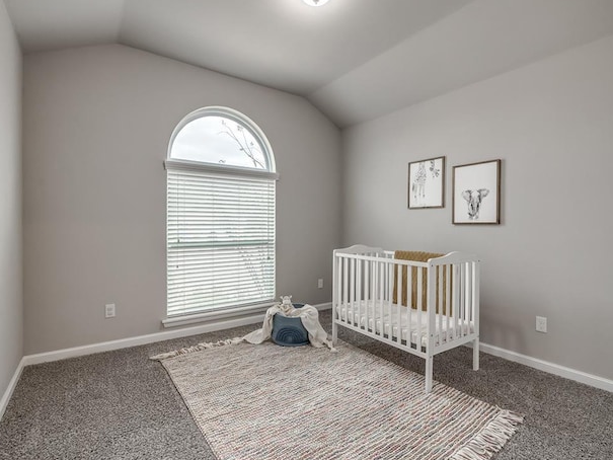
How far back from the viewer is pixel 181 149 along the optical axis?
3039mm

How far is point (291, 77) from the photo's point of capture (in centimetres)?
327

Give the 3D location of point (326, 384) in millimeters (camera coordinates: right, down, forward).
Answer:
(130, 993, 2096)

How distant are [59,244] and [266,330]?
5.74 ft

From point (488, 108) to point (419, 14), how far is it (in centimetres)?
93

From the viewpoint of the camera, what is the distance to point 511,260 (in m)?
2.55

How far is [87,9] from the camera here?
2.08 metres

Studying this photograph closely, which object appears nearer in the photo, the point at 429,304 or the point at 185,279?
the point at 429,304

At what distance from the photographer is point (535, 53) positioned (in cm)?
234

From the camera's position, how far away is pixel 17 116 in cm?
218

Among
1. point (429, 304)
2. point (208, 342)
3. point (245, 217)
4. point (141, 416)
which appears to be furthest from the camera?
point (245, 217)

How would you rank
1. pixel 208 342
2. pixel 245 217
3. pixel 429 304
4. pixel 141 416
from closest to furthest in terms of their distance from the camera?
pixel 141 416, pixel 429 304, pixel 208 342, pixel 245 217

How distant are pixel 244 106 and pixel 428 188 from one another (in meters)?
1.98

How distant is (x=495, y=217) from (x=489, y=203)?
0.12 m

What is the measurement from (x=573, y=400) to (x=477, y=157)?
5.90 feet

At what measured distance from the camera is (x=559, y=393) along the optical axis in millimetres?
2022

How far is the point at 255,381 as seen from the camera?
2126 millimetres

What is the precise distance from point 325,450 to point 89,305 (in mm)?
2143

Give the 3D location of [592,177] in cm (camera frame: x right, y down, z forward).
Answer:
(184, -34, 216)

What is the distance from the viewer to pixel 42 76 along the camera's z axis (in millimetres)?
2373

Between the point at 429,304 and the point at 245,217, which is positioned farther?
the point at 245,217

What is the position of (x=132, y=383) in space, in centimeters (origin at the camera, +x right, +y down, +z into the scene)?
(-113, 99, 209)

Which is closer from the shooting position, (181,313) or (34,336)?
(34,336)
